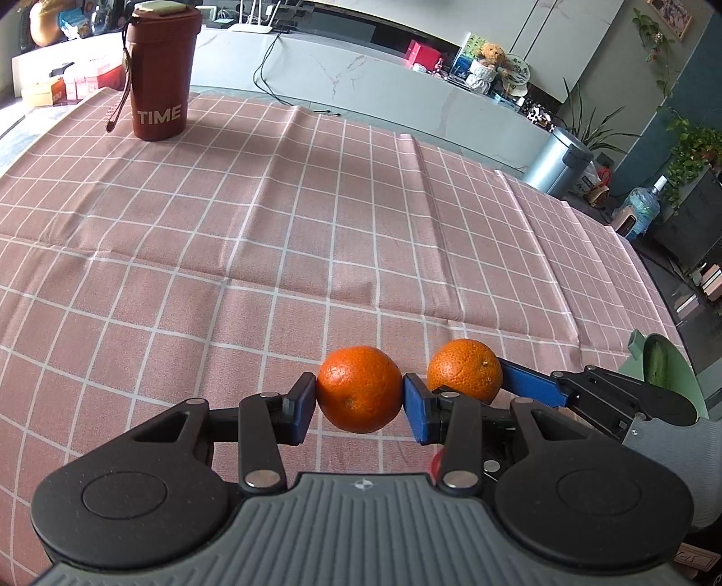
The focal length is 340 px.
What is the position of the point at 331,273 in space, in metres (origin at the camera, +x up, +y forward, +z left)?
(0.022, 0.262, 0.024)

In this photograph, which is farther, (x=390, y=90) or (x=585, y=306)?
(x=390, y=90)

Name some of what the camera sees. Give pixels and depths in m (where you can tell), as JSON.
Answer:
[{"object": "pale green container", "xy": [673, 374]}, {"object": "pink checked tablecloth", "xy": [316, 217], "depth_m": 0.298}]

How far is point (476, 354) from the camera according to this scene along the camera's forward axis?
0.178 metres

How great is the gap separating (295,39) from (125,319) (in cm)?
151.1

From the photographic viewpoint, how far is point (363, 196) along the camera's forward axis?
0.339 m

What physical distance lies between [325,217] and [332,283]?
0.078 m

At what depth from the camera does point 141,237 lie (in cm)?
22.4

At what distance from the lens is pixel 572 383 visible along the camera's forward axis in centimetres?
15.8

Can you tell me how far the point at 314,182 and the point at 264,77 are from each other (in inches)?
53.99

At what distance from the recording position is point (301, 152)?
1.171 feet

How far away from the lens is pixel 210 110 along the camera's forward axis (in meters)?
0.371

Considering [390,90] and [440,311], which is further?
[390,90]

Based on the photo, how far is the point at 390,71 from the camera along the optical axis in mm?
1284

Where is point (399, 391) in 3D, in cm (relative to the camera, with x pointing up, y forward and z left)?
(-3.9, 14.3, -1.6)

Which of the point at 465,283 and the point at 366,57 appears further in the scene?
the point at 366,57

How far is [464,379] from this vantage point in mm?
172

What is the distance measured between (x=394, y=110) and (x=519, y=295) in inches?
57.17
